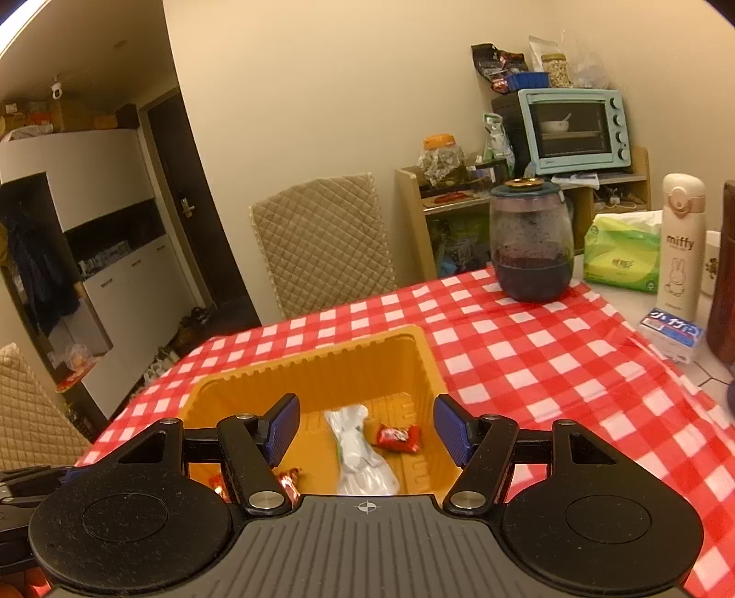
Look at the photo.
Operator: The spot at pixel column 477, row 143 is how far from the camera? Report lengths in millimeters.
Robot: 1160 millimeters.
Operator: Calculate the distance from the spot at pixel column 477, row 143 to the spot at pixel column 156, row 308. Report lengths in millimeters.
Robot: 2504 millimeters.
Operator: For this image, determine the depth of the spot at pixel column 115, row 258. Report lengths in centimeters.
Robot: 210.9 centimeters.
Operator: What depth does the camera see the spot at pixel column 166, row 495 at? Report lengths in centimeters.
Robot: 5.1 centimeters.
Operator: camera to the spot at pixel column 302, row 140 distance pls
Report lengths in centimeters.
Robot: 116.5 centimeters.
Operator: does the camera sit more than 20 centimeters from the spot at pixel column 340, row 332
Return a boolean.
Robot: True
